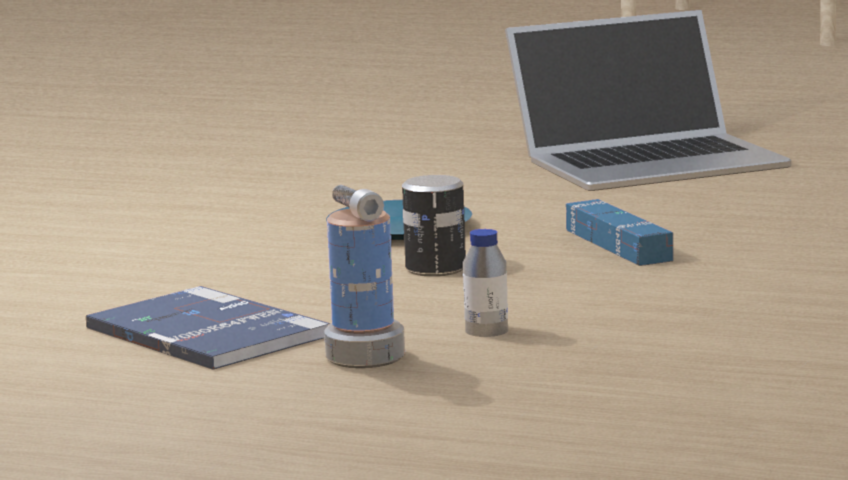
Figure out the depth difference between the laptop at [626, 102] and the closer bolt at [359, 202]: 1.04 metres
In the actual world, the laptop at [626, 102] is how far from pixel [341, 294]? 1.11 metres
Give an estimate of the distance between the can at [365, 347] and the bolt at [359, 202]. 0.16 metres
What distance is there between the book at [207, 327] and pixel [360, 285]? 0.22 metres
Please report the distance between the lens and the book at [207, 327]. 2.54 metres
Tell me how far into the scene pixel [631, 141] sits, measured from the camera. 3.41 metres
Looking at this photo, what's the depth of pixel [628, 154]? 3.33 metres
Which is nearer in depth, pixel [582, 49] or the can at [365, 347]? the can at [365, 347]
